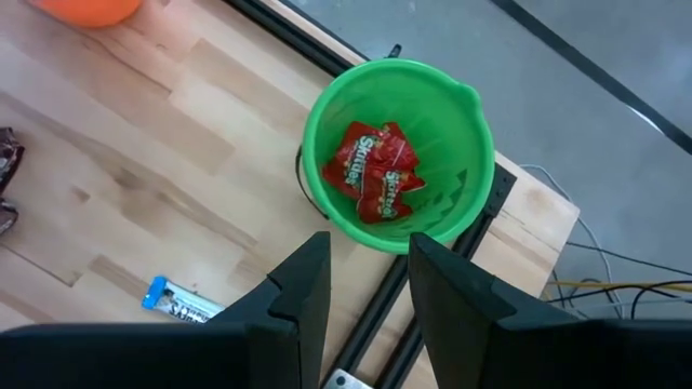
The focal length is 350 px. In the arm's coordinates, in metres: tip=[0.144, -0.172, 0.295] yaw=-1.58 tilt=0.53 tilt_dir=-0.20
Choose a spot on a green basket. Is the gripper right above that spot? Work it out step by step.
Green basket: at (434, 216)
Where the gripper would land: (324, 248)
Offset right in the picture: about 0.101 m
Offset up in the picture: about 0.031 m
Picture right, in the arm's axes = (cos(yaw), sin(yaw)) = (cos(-1.58), sin(-1.58)) = (-0.009, -1.000)
Picture up, in the arm's axes = (-sin(yaw), cos(yaw)) = (1.000, -0.009)
Move = offset right * picture right + offset up * picture up = 0.101 * (-0.009, -1.000) + 0.031 * (1.000, -0.009) = (0.030, -0.101) m
Goal = tip + move = (0.144, -0.172) + (0.030, -0.101) = (0.174, -0.273) m
Distance to move = sqrt(0.030^2 + (-0.101)^2) = 0.105 m
Lined up (within 0.02 m)? 0.105 >= 0.02, so no
